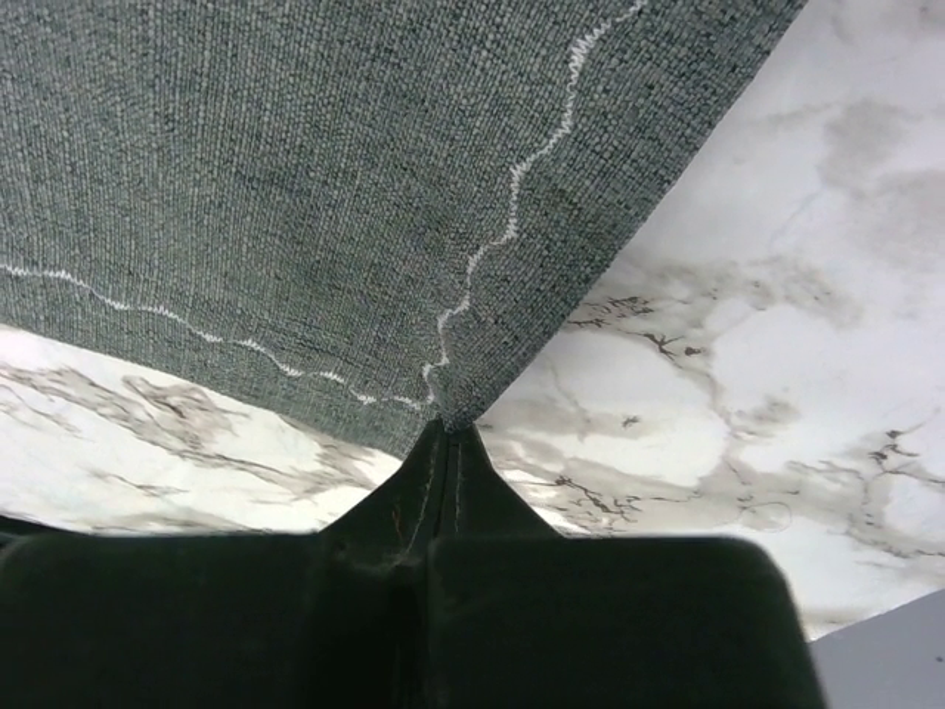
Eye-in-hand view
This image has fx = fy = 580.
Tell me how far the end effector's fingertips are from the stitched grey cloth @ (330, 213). approx. 6.2 centimeters
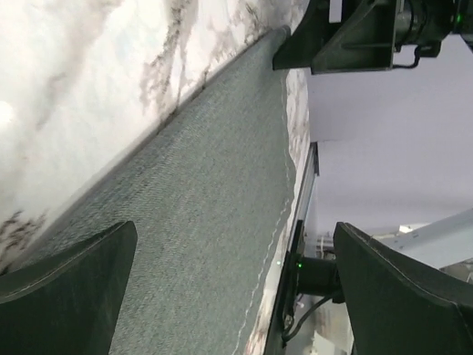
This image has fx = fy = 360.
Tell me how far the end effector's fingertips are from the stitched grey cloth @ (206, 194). approx. 9.7 centimeters
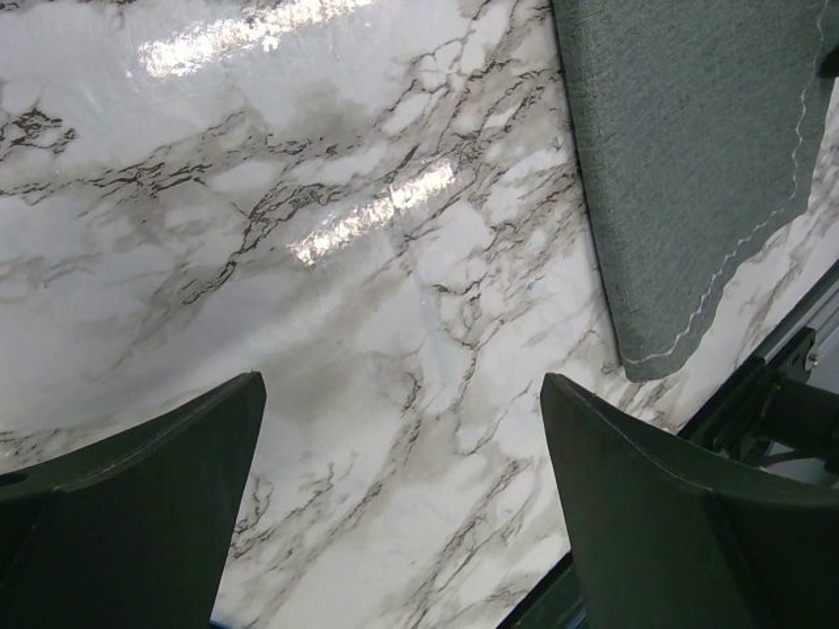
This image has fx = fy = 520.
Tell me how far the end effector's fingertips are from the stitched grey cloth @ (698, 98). approx. 25.6 centimeters
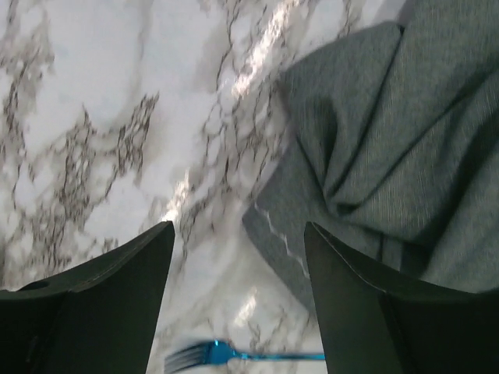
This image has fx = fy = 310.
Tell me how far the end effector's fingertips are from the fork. approx. 17.7 centimeters
